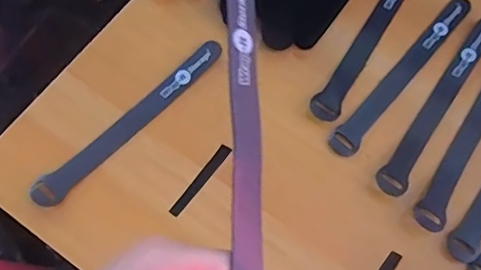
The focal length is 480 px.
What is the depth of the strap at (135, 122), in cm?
39.8
